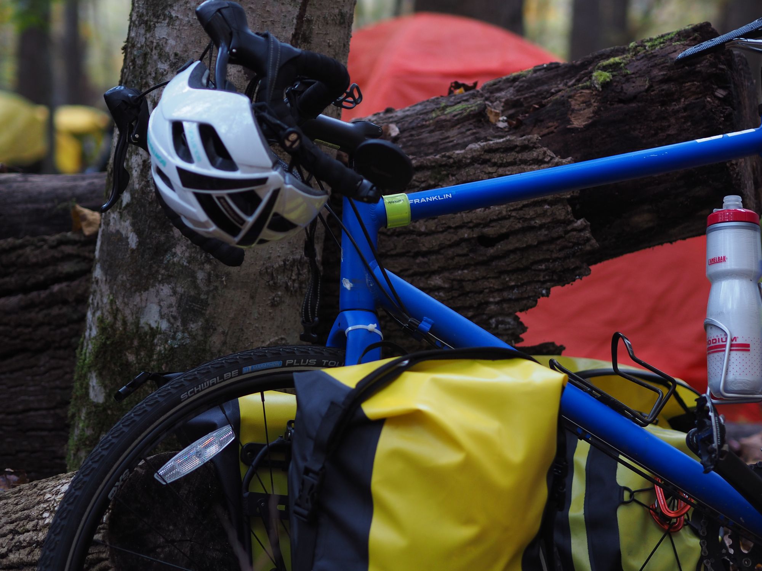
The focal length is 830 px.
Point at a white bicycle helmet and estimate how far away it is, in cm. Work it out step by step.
Position in the image: (222, 165)
Edge pixels: (161, 95), (285, 236)
Span in pixels = sqrt((285 - 161)**2 + (236 - 95)**2) = 188 px
Actual span ~ 21.6 cm
Distance from the camera = focal length * actual span / span in pixels = 830 * 21.6 / 188 = 95.4 cm
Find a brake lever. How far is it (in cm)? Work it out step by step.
Position in the image: (128, 132)
Edge pixels: (109, 208), (131, 88)
Span in pixels = sqrt((131 - 109)**2 + (208 - 88)**2) = 122 px
Actual span ~ 16.4 cm
Distance from the camera = focal length * actual span / span in pixels = 830 * 16.4 / 122 = 111.6 cm
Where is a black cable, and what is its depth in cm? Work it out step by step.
Position in the image: (391, 302)
Edge pixels: (315, 179), (437, 348)
Span in pixels = sqrt((437 - 315)**2 + (348 - 179)**2) = 208 px
Actual span ~ 30.0 cm
Distance from the camera = focal length * actual span / span in pixels = 830 * 30.0 / 208 = 119.7 cm
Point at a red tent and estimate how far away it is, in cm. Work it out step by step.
Position in the image: (430, 58)
Edge pixels: (349, 70), (557, 58)
Span in pixels = sqrt((557 - 349)**2 + (70 - 58)**2) = 208 px
Actual span ~ 82.9 cm
Distance from the camera = focal length * actual span / span in pixels = 830 * 82.9 / 208 = 330.8 cm
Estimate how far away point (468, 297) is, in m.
1.602
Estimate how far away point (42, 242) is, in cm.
175.9
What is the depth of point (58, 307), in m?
1.766
